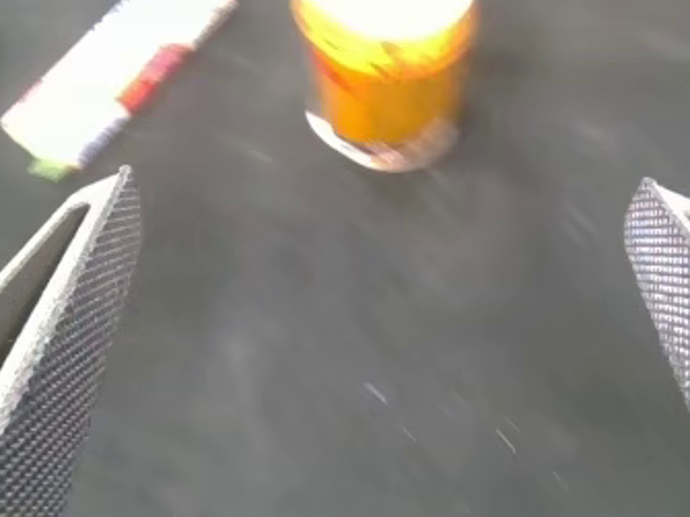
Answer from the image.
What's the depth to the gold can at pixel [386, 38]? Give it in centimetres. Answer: Approx. 23.2 cm
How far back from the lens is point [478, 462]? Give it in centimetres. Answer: Approx. 25.2 cm
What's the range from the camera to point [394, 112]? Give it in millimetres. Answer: Approx. 274 mm
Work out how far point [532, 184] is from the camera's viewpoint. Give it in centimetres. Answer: Approx. 29.7 cm
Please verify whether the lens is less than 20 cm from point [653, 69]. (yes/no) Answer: No
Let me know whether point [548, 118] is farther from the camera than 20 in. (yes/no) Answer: No
